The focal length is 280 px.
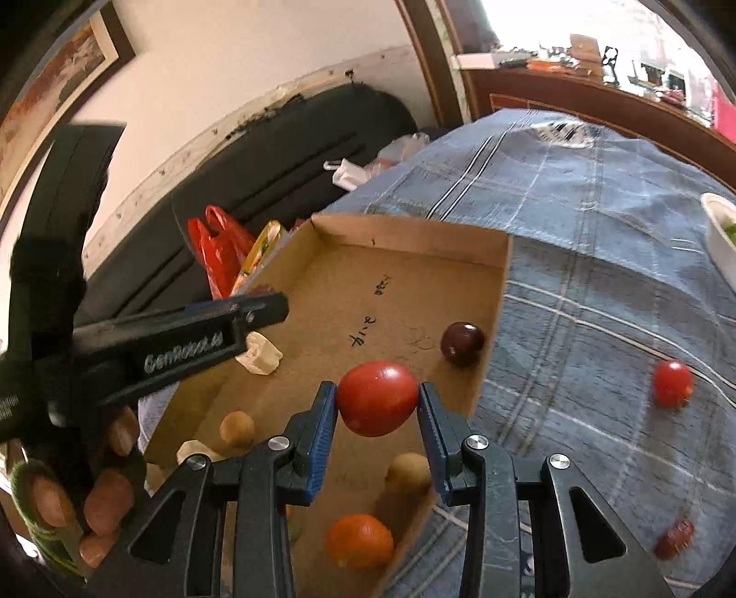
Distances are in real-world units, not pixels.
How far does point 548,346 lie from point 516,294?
51 mm

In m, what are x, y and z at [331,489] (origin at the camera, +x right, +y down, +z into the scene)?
(-0.027, 0.107, 0.151)

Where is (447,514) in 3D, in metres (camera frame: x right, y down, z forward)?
(0.040, 0.110, 0.126)

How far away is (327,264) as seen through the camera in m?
0.28

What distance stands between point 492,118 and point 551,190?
283mm

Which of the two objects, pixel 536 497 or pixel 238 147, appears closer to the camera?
pixel 536 497

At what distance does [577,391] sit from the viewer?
14.1 centimetres

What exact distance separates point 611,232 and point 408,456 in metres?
0.27

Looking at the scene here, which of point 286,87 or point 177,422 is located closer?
point 177,422

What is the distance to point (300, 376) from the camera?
20.8 cm

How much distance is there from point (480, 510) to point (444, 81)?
4.879 feet

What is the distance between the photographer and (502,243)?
0.649 feet

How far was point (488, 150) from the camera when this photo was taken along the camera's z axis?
1.058 feet

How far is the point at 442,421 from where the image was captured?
0.09m

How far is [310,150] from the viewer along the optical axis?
926 millimetres

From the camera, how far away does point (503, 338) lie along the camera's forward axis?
0.18m

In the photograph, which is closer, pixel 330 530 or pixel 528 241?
pixel 330 530

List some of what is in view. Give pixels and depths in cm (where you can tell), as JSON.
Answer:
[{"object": "red tomato", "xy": [377, 398], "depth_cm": 10.5}, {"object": "dark plum", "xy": [462, 344], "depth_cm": 16.8}, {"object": "date", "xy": [674, 538]}]
